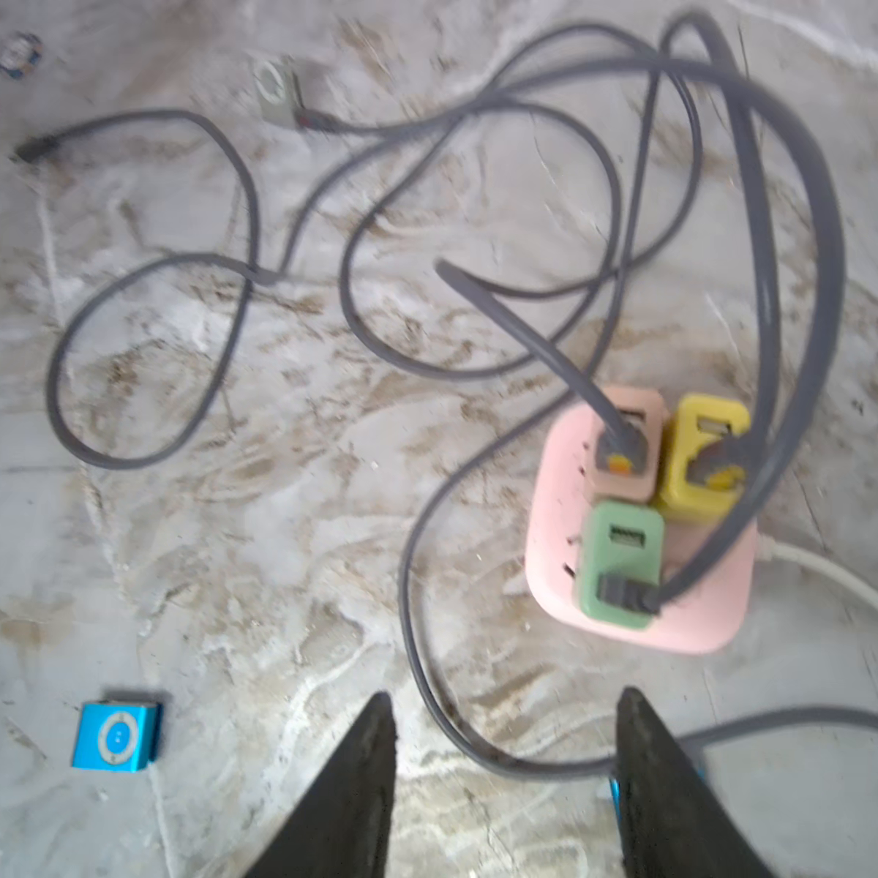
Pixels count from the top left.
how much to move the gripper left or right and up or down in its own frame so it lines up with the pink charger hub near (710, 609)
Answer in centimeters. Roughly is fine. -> Aligning the claw with the pink charger hub near (710, 609) in the gripper frame takes 8 cm to the right and 6 cm down.
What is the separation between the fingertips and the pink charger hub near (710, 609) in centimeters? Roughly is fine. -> About 14 cm from the pink charger hub near (710, 609).
